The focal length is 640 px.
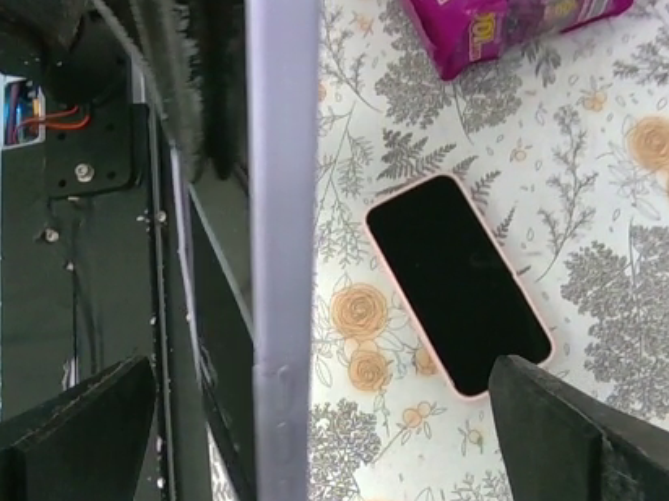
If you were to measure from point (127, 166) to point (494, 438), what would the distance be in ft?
1.08

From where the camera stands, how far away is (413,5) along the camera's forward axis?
43.6cm

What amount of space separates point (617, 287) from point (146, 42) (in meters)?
0.37

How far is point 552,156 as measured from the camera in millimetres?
455

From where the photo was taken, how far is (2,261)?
0.48 meters

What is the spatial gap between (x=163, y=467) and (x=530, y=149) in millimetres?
340

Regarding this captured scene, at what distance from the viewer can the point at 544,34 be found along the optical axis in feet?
1.55

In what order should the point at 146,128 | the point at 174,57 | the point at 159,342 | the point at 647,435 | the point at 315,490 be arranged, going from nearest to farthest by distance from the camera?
the point at 647,435
the point at 174,57
the point at 315,490
the point at 159,342
the point at 146,128

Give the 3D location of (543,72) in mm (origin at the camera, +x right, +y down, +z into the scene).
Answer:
(152, -130, 474)

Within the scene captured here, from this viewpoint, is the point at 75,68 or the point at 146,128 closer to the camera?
the point at 75,68

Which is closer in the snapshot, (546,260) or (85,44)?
(546,260)

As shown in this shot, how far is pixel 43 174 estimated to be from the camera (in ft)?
1.63

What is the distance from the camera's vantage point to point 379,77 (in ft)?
1.60

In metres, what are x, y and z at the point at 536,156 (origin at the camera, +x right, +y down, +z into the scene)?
(0.143, -0.066, 0.456)

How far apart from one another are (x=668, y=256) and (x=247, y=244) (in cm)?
39.0

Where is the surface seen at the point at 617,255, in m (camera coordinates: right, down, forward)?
(0.191, 0.004, 0.430)

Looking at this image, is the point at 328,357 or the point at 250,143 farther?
the point at 328,357

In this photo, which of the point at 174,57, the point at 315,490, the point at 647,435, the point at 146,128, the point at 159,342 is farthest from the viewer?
the point at 146,128

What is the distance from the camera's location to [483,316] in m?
0.42

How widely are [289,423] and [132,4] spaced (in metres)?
0.09

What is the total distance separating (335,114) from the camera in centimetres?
48.5

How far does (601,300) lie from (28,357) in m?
0.41

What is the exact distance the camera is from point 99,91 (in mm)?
496
